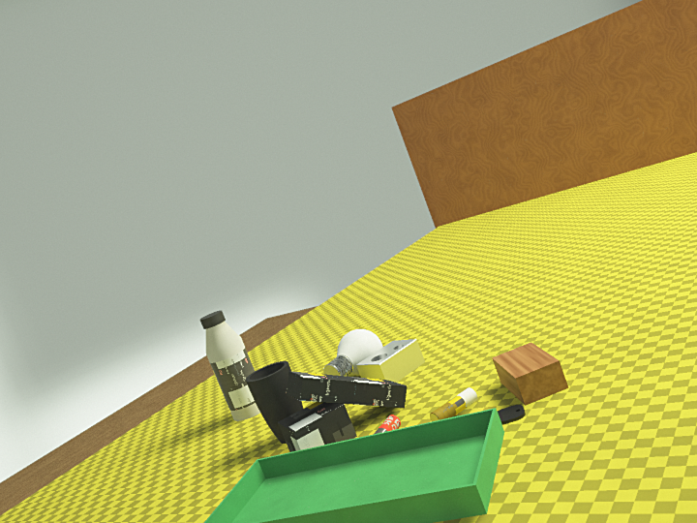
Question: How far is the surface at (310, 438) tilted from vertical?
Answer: Approx. 0 degrees.

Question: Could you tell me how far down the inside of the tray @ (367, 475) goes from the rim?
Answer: Approx. 20 millimetres.

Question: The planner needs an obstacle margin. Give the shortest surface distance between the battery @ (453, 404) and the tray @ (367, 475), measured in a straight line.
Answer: Approx. 34 millimetres.

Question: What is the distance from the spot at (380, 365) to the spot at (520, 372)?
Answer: Approx. 208 millimetres.

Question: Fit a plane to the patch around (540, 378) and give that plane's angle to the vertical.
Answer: Approx. 0 degrees.

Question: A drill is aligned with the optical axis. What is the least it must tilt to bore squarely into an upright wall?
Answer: Approx. 8 degrees.

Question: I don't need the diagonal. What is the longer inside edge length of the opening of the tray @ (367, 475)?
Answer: Approx. 234 millimetres.

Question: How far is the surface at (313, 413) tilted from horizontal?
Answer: Approx. 0 degrees.

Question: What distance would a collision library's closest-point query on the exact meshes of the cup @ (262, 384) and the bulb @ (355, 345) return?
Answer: Approx. 69 millimetres.

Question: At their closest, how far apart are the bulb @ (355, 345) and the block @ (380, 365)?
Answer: Approx. 4 millimetres.

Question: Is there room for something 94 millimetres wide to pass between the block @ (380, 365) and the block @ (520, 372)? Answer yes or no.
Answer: Yes.

